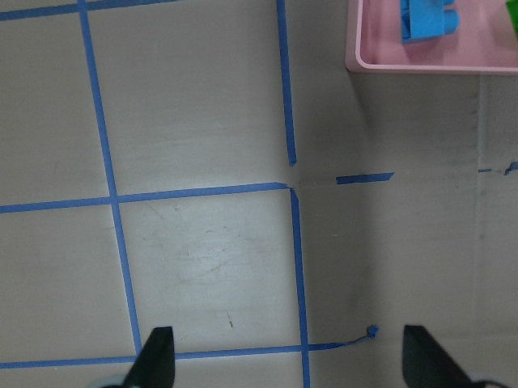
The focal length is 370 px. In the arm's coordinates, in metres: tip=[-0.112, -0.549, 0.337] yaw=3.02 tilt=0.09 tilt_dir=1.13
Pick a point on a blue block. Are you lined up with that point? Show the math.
Blue block: at (425, 18)
Going straight down, the gripper lands at: (278, 188)
Error right in the picture: about 0.164 m
Error up in the picture: about 0.200 m
Picture right, in the arm's axes = (cos(yaw), sin(yaw)) = (cos(3.02), sin(3.02)) = (-0.993, 0.121)
Picture up, in the arm's axes = (-sin(yaw), cos(yaw)) = (-0.121, -0.993)
Move = error right * picture right + error up * picture up = 0.164 * (-0.993, 0.121) + 0.200 * (-0.121, -0.993) = (-0.187, -0.179) m
Target = tip + move = (-0.112, -0.549) + (-0.187, -0.179) = (-0.299, -0.728) m
Length of the move = sqrt((-0.187)^2 + (-0.179)^2) = 0.259 m
Lined up (within 0.02 m)? 0.259 >= 0.02, so no
